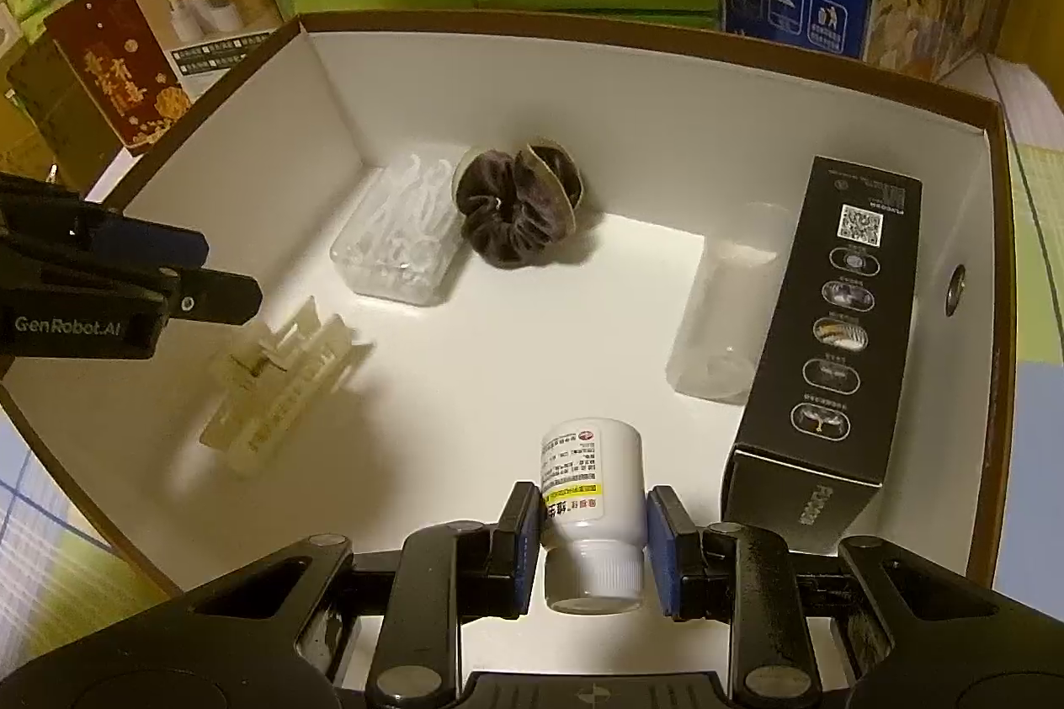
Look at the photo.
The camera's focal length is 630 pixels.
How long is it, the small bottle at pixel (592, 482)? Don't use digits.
Four centimetres.
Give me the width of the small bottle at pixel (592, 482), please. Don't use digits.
Two centimetres.
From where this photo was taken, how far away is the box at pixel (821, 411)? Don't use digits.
Seventeen centimetres.
